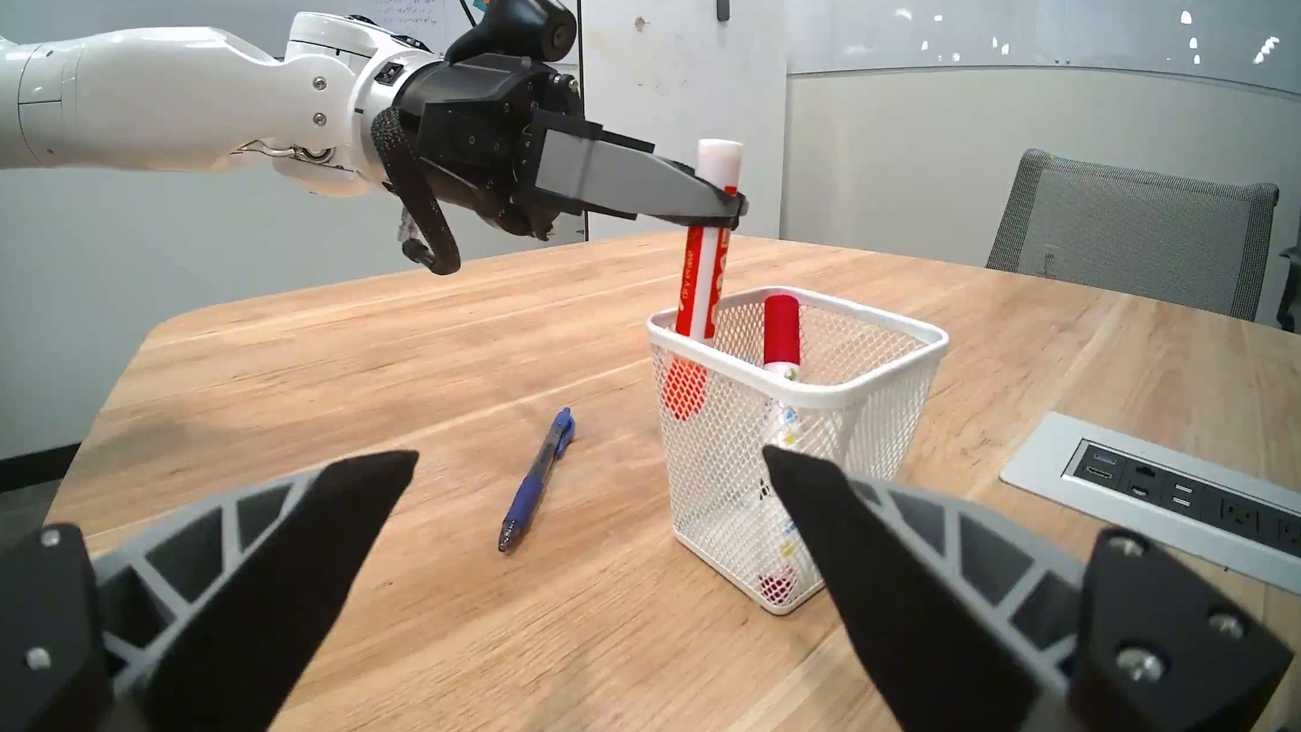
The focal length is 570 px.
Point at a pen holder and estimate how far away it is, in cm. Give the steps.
Pixel: (858, 340)
Endpoints: (708, 563), (813, 292)
Size in pixels = √((813 − 708)² + (563 − 292)²) = 291 px
Physical size ≈ 13.6 cm
Distance from the camera = focal length × physical size / size in pixels = 570 × 13.6 / 291 = 26.6 cm
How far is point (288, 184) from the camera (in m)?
1.789
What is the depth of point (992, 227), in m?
2.195
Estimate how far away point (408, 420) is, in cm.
39.4
